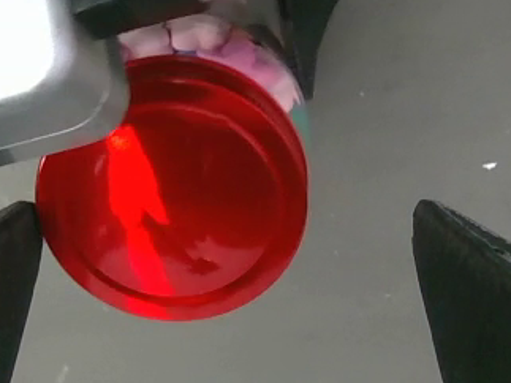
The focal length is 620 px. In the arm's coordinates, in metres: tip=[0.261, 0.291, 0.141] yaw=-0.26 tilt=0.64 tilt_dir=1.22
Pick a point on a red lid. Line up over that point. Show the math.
Red lid: at (173, 216)
Spot straight below the gripper: (226, 219)
Offset right in the picture ~ -0.013 m
Offset up in the picture ~ 0.002 m
Picture right, in the arm's axes = (cos(yaw), sin(yaw)) = (cos(-0.26), sin(-0.26)) = (0.966, -0.257)
Picture up, in the arm's axes = (-sin(yaw), cos(yaw)) = (0.257, 0.966)
Move = offset right * picture right + offset up * picture up = -0.013 * (0.966, -0.257) + 0.002 * (0.257, 0.966) = (-0.012, 0.005) m
Goal = tip + move = (0.261, 0.291) + (-0.012, 0.005) = (0.249, 0.296) m
Distance to move = sqrt((-0.012)**2 + 0.005**2) = 0.013 m
Lined up before moving (within 0.02 m)? 0.013 < 0.02, so yes
